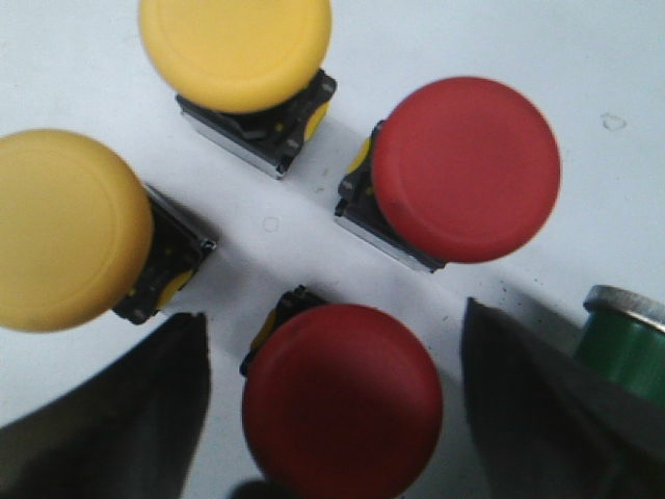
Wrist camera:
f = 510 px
Based on the photo, is the red button at (468,171) too wide to grip with fingers that open to 0.02 metres? -> Yes
Is the yellow button at (75,207) found to the left or right of the red button at (468,171) in this wrist-cam image? -> left
